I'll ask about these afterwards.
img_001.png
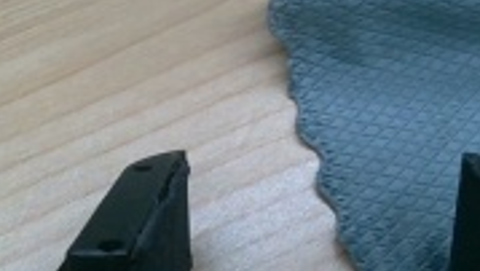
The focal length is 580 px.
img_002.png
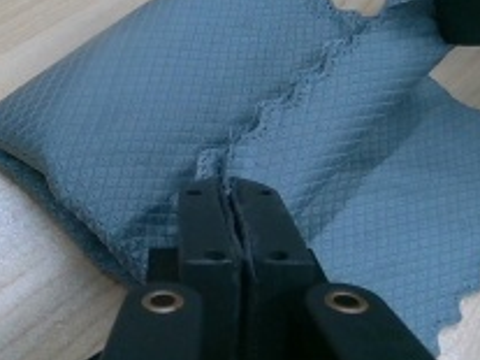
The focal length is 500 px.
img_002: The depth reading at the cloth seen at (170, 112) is 116 mm.
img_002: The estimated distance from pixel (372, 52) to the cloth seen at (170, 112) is 53 mm.
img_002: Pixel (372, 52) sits 130 mm from the camera.
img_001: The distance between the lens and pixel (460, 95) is 127 mm.
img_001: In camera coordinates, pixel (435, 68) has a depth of 129 mm.
